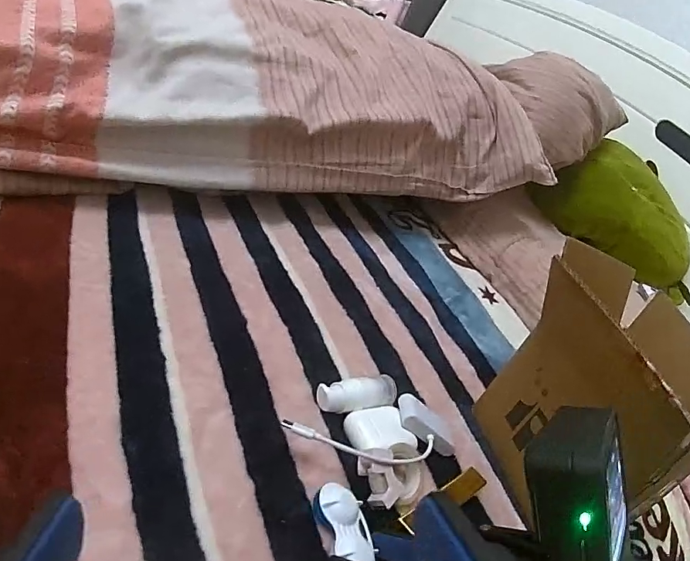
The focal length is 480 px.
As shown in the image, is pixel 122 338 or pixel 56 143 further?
pixel 56 143

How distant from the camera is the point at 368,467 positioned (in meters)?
0.283

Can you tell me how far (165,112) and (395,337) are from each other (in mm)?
305

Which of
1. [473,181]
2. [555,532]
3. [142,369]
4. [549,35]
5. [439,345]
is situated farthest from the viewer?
[549,35]

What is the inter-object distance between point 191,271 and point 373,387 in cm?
18.1

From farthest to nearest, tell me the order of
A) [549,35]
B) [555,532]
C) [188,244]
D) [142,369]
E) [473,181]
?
1. [549,35]
2. [473,181]
3. [188,244]
4. [142,369]
5. [555,532]

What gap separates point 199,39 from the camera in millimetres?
446

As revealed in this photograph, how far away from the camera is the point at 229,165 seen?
0.475 metres

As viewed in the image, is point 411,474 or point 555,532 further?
point 411,474

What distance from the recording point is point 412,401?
336mm

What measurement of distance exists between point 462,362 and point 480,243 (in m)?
0.265

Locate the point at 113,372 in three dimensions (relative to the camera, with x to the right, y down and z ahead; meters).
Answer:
(-0.142, 0.054, 0.262)

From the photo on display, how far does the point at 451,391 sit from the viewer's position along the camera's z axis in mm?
409

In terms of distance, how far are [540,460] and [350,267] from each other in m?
0.382

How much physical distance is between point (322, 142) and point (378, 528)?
40.4 centimetres

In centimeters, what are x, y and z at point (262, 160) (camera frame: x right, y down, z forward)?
(-8.4, -13.0, 49.4)

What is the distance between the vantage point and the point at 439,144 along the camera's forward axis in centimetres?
60.1

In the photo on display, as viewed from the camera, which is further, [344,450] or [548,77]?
[548,77]

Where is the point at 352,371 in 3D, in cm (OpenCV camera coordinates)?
(0.7, 7.1, 36.9)

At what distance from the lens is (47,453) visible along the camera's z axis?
196mm

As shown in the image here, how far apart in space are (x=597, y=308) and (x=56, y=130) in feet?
1.481

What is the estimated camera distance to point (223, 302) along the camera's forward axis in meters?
0.370

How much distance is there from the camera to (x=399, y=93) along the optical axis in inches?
22.59
